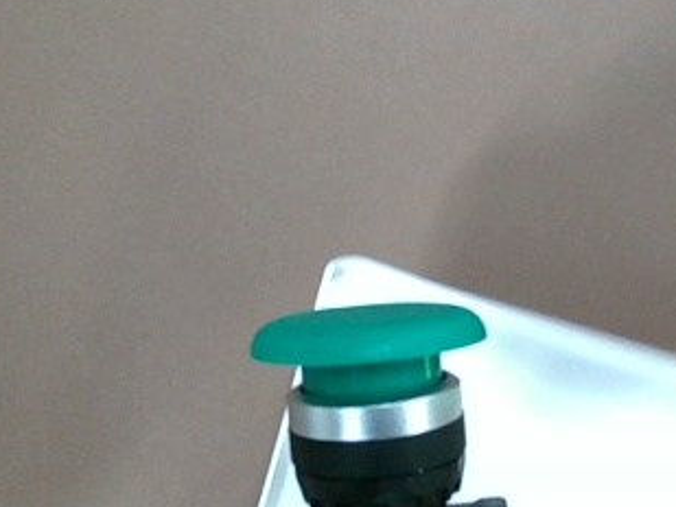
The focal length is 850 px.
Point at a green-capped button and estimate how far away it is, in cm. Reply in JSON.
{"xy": [362, 355], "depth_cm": 12.9}
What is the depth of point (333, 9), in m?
0.323
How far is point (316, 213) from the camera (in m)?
0.335
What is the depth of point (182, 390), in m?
0.346
